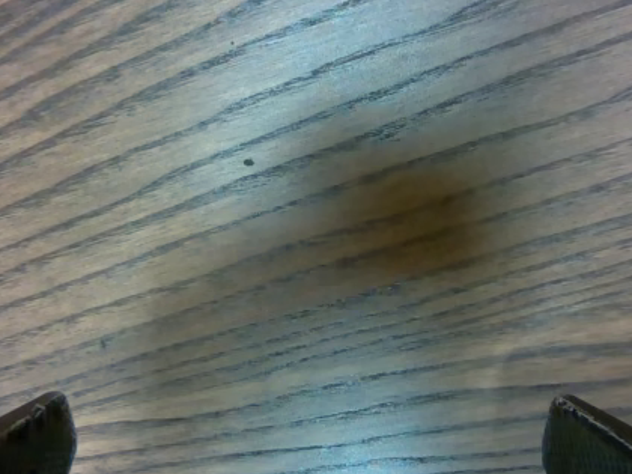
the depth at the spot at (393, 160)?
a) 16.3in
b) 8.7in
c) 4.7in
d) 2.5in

c) 4.7in

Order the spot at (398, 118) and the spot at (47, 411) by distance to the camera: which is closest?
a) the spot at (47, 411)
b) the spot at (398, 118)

a) the spot at (47, 411)

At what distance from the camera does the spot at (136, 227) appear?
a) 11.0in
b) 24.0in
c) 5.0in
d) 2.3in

c) 5.0in

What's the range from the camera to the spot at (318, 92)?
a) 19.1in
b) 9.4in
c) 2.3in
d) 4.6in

d) 4.6in

